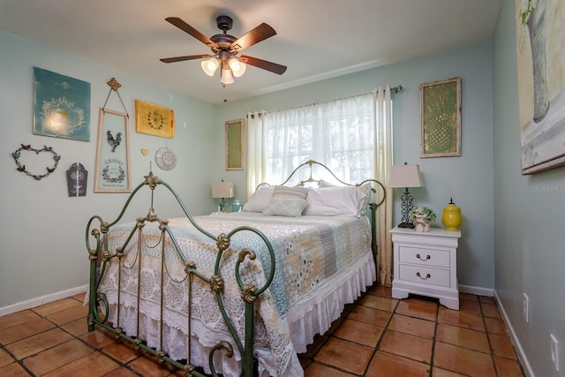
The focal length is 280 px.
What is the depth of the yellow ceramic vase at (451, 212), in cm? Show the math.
Endpoints: (451, 197), (451, 231)
Real span ≈ 32.1 cm
Span in the image = 231 - 197 = 34 px
Distance from the camera = focal length · real span / span in the image = 280 · 32.1 / 34 = 264.4 cm
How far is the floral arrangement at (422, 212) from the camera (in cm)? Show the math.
Endpoints: (409, 213), (436, 214)
Real span ≈ 25.9 cm
Span in the image = √((436 - 409)² + (214 - 213)²) = 27 px
Distance from the camera = focal length · real span / span in the image = 280 · 25.9 / 27 = 268.6 cm
